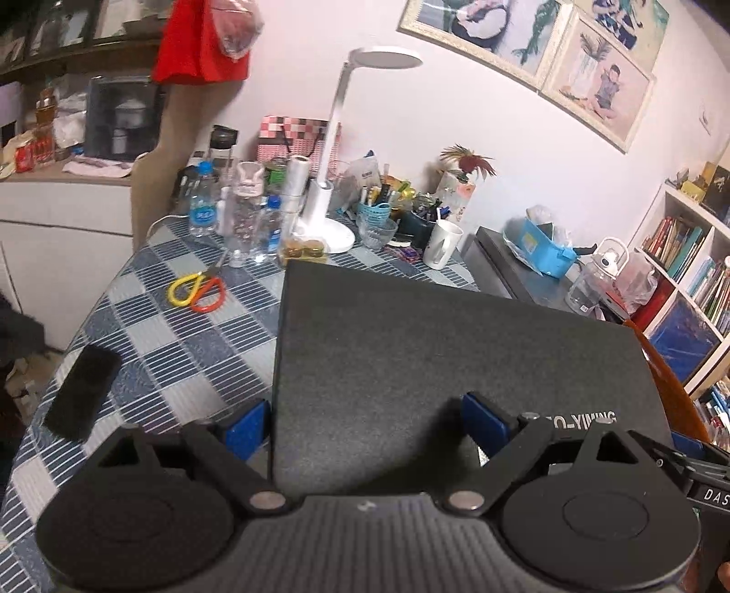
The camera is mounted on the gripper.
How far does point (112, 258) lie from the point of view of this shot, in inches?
Estimated at 28.6 inches.

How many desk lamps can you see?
One desk lamp.

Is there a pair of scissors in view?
Yes, there is a pair with one yellow and one red handle.

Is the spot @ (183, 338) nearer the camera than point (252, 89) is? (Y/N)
Y

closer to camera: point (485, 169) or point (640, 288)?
Point (485, 169) is the nearer one.

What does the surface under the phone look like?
It is a table covered with a blue, grey and white checked pattern.

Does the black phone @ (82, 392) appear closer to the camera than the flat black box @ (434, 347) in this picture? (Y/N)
N

